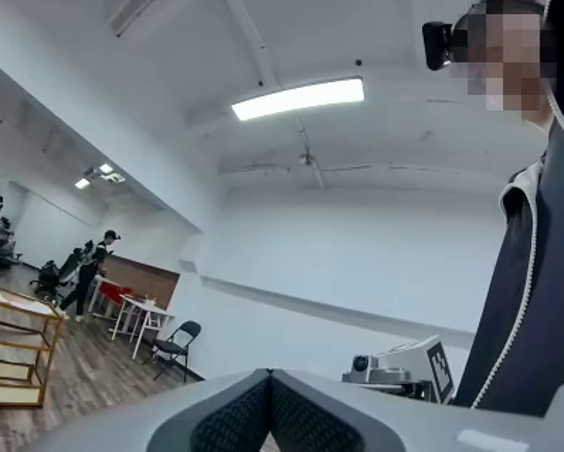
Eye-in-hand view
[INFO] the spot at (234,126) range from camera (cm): 284
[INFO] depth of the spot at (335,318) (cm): 222
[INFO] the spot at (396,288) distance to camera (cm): 211
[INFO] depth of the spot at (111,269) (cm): 443
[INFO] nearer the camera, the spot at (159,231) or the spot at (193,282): spot at (193,282)
